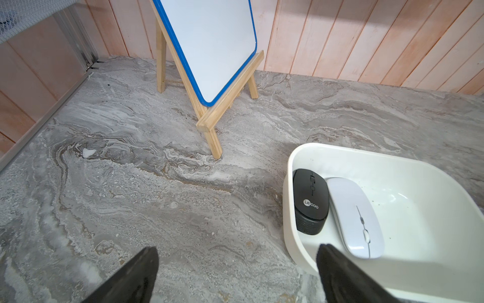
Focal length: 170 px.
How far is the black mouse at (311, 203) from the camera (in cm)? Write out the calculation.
Real size ≈ 8.9 cm
Edge pixels: (309, 170), (313, 234)
Apparent size = √((313 − 309)² + (234 − 170)²) = 64 px
Distance from the camera = focal length × real size / apparent size = 170 × 8.9 / 64 = 23.6 cm
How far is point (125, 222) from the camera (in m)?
0.231
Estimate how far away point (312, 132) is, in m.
0.351
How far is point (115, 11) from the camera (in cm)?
40.3
